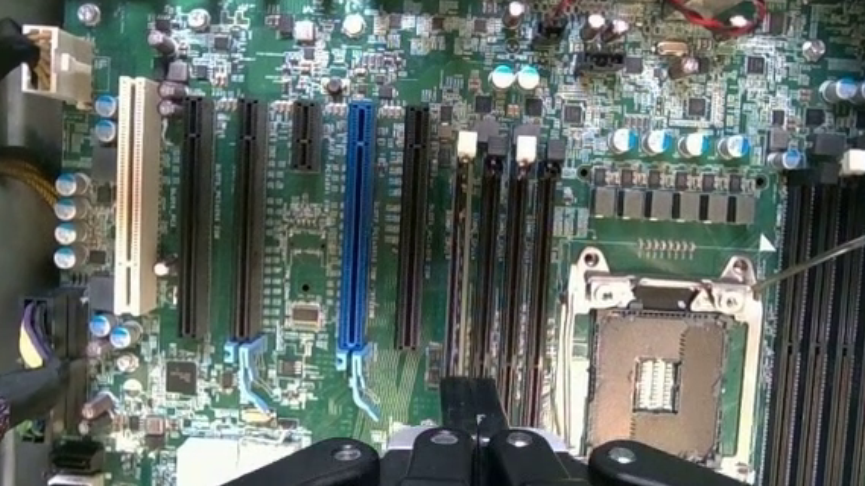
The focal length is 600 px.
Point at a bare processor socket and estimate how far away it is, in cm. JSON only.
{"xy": [657, 371], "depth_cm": 22.6}
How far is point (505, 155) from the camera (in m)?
0.21
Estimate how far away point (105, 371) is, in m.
0.23
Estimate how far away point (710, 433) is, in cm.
22.7
